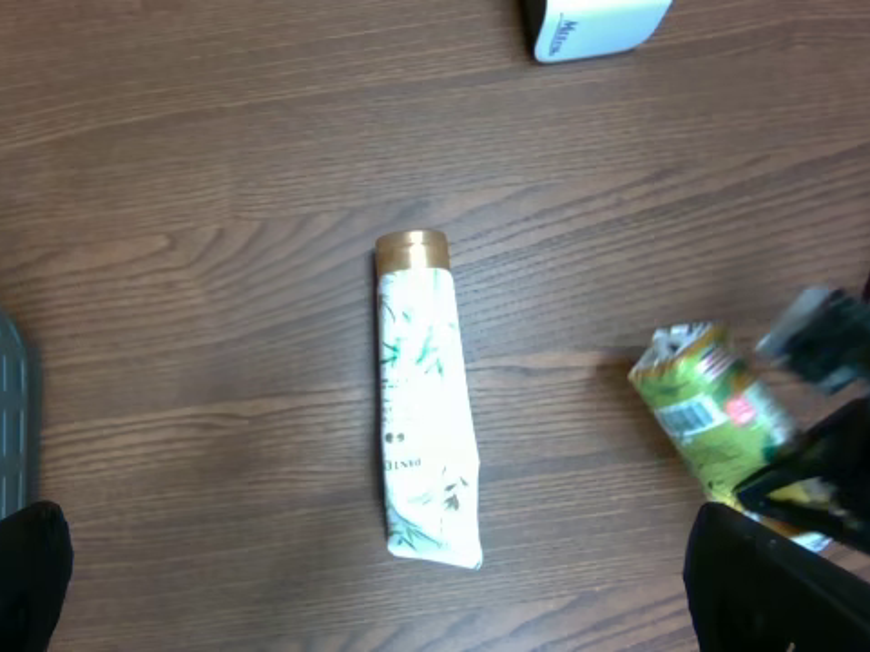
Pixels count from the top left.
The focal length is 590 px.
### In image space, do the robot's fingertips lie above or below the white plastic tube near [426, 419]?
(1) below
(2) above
1

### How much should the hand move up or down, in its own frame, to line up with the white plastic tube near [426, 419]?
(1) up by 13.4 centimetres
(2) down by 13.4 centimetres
2

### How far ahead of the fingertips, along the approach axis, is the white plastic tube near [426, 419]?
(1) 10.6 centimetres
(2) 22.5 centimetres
2

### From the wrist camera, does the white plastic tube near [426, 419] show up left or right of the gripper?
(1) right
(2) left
1

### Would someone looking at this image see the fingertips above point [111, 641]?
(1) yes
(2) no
1

